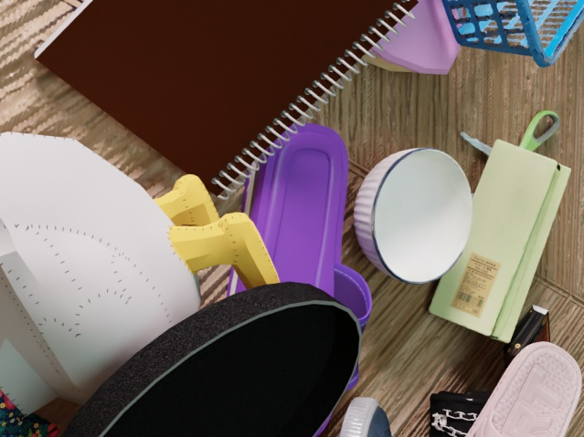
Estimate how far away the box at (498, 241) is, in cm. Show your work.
Endpoints: (537, 152), (467, 328)
Real span ≈ 19.1 cm
Apparent span = √((537 − 467)² + (328 − 152)²) = 189 px
Focal length ≈ 840 px
Depth = focal length × real span ÷ apparent span = 840 × 19.1 ÷ 189 = 84.9 cm
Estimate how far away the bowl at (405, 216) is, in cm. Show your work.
Endpoints: (412, 148), (412, 283)
Real span ≈ 11.9 cm
Apparent span = 283 − 148 = 135 px
Depth = focal length × real span ÷ apparent span = 840 × 11.9 ÷ 135 = 74.0 cm
